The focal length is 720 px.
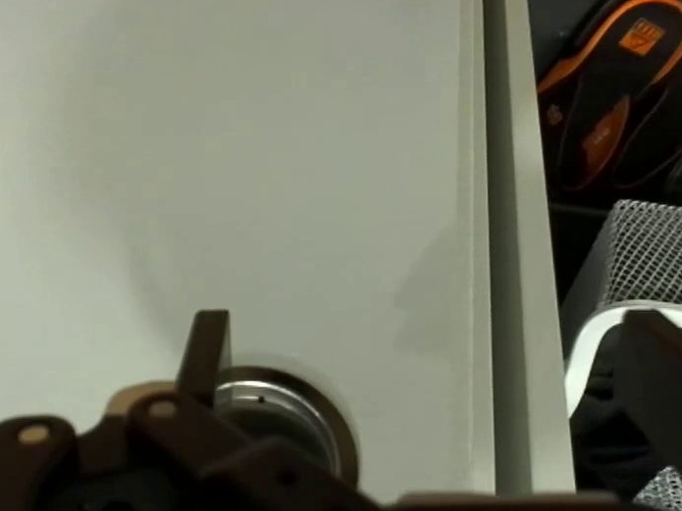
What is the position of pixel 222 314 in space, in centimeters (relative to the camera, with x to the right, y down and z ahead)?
(-2.5, 1.2, 15.1)

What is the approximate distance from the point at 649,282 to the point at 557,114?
349 mm

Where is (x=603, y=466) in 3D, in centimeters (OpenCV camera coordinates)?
(16.7, 13.6, 47.6)

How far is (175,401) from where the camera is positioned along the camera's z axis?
0.115 metres

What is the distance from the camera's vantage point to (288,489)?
0.291 feet

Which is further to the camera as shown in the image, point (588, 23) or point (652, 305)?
point (588, 23)

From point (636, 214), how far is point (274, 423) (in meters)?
0.349

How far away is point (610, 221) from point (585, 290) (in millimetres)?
53

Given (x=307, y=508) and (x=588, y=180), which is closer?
(x=307, y=508)

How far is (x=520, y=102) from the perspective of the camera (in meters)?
0.476

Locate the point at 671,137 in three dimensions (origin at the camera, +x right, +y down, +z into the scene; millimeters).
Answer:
(330, -118, 749)

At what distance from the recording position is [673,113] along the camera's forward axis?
2.397 feet

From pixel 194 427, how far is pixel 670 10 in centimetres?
67.6

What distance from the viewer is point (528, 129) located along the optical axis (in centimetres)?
46.2

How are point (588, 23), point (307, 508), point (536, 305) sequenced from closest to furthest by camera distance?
1. point (307, 508)
2. point (536, 305)
3. point (588, 23)

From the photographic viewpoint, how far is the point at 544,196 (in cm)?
43.1

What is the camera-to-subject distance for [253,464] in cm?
9.3

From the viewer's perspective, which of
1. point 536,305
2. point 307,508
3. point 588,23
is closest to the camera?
point 307,508

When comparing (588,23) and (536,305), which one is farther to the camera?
(588,23)

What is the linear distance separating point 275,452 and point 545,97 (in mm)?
677

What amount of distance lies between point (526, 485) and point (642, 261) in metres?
0.182

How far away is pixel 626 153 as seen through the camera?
75.9 cm

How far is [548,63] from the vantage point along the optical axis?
0.718 meters
